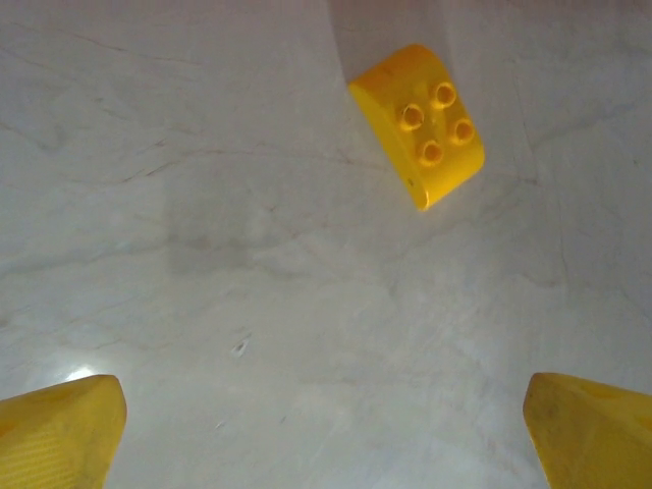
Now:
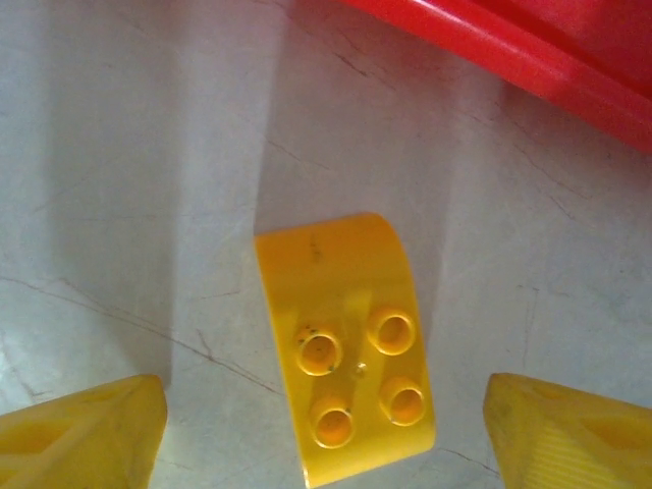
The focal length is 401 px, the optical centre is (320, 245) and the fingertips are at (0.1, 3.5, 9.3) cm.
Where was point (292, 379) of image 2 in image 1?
[402, 137]
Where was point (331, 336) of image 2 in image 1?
[415, 106]
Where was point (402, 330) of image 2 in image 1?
[448, 92]
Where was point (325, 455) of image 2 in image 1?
[432, 173]
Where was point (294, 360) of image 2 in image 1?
[400, 127]
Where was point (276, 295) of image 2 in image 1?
[379, 99]
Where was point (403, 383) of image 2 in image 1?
[458, 120]
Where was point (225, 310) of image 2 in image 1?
[347, 132]
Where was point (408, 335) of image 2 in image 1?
[452, 94]
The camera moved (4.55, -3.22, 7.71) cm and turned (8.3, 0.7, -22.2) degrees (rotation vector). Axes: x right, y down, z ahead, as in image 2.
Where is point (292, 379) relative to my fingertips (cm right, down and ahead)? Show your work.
In image 1: (402, 137)
Lens distortion: small
Corrected for the turn = (402, 137) rotated by (-8.3, -0.7, 22.2) degrees = (418, 233)
Parallax in y = 233 − 379 = -146 px
Pixels from centre = 233 − 245 = -12 px
Depth = (focal length × move down − pixels from centre × move ahead) / parallax = (401 × (-3.22) − (-12) × 7.71) / (-146) = (-1291.22 − (-92.52)) / (-146) = -1198.7 / (-146) = 8.2 cm
Right of the camera = (x − centre x) × depth / focal length = (292 − 320) × 8.2 / 401 = -0.6 cm
Down from the camera = (y − centre y) × depth / focal length = (379 − 245) × 8.2 / 401 = 2.7 cm
Offset = (right, down, depth) − fingertips = (-0.6, 2.7, 8.2) − (0.1, 3.5, 9.3) = (-0.7, -0.8, -1.1) cm
Would closing now pinch that exact spot? maybe
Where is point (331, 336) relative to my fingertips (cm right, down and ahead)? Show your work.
In image 1: (415, 106)
Lens distortion: small
Corrected for the turn = (415, 106) rotated by (-8.3, -0.7, 22.2) degrees = (440, 210)
Parallax in y = 210 − 336 = -126 px
Pixels from centre = 210 − 245 = -35 px
Depth = (focal length × move down − pixels from centre × move ahead) / parallax = (401 × (-3.22) − (-35) × 7.71) / (-126) = (-1291.22 − (-269.85)) / (-126) = -1021.37 / (-126) = 8.1 cm
Right of the camera = (x − centre x) × depth / focal length = (331 − 320) × 8.1 / 401 = 0.2 cm
Down from the camera = (y − centre y) × depth / focal length = (336 − 245) × 8.1 / 401 = 1.8 cm
Offset = (right, down, depth) − fingertips = (0.2, 1.8, 8.1) − (0.1, 3.5, 9.3) = (0.1, -1.7, -1.2) cm
Would closing now pinch that exact spot? no
